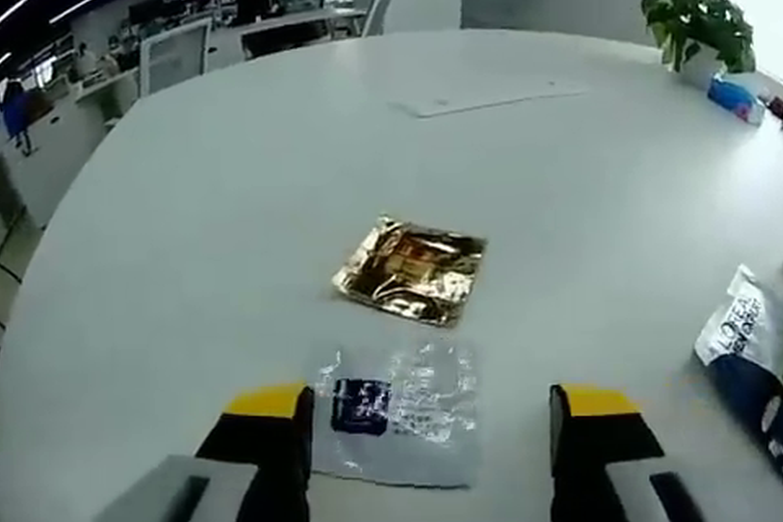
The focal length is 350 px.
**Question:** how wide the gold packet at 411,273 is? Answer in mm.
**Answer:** 64 mm

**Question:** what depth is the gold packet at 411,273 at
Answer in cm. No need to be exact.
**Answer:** 17 cm

